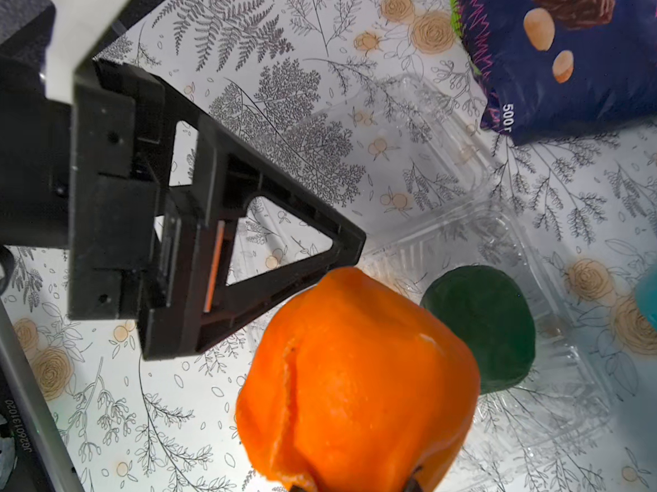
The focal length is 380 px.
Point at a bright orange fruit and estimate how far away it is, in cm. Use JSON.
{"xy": [357, 400], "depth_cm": 8.5}
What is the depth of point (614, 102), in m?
0.242
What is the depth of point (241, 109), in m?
0.322
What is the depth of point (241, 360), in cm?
27.5
